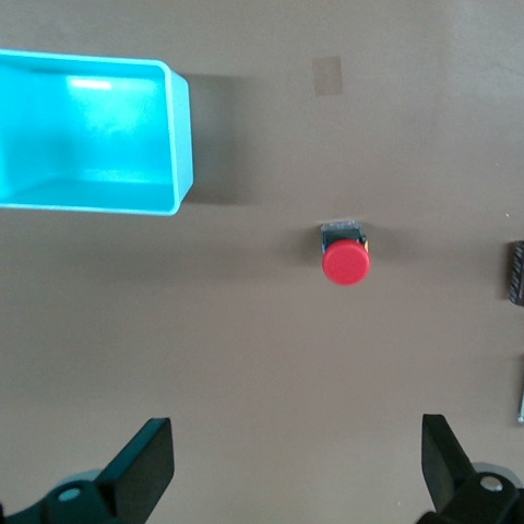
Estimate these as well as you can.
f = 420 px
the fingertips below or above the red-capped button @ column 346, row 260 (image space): below
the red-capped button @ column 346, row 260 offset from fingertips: right 0.026 meters / up 0.052 meters / forward 0.178 meters
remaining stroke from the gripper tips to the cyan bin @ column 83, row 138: 0.219 meters
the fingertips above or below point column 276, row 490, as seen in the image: above
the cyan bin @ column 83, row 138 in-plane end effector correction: left 0.204 meters / up 0.157 meters
